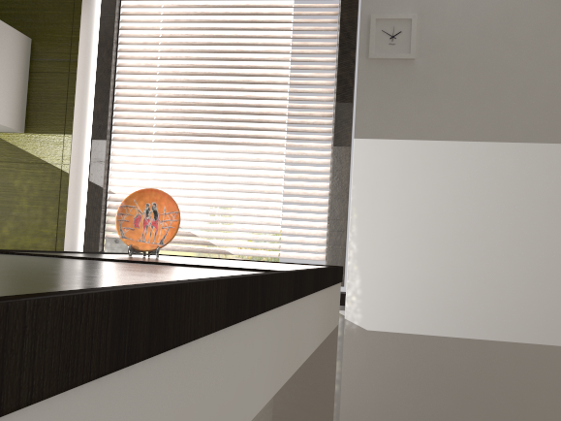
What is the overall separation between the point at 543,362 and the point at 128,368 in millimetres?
3004

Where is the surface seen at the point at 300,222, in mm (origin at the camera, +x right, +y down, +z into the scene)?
(88, 53, 3821)

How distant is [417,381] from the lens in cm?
341

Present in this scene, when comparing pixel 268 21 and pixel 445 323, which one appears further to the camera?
pixel 268 21

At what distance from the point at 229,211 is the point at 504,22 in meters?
1.39

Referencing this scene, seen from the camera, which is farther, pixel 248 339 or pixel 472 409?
pixel 472 409

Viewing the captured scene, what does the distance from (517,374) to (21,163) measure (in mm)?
2261

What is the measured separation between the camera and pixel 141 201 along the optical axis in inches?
93.7

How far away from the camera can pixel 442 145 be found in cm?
345

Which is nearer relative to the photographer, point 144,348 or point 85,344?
point 85,344

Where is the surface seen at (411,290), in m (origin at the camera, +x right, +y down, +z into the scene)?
(0.51, 0.31, 3.43)

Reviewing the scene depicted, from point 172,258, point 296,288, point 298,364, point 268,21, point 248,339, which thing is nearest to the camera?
point 248,339

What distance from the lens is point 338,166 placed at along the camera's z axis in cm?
376

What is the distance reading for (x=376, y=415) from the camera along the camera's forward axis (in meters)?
3.42

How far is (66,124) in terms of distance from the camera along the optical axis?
377 centimetres

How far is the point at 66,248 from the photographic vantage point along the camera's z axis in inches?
149

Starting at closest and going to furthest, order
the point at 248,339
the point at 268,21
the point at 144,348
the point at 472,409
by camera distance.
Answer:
the point at 144,348
the point at 248,339
the point at 472,409
the point at 268,21

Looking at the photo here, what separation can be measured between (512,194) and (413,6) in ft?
2.76

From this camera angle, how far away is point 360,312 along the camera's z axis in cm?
345

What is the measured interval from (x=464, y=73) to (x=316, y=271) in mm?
1767

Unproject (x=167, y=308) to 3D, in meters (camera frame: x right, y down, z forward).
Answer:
(-0.09, 0.08, 0.67)

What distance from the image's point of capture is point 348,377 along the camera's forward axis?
3446mm

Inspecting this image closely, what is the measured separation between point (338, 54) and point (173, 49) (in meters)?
0.76
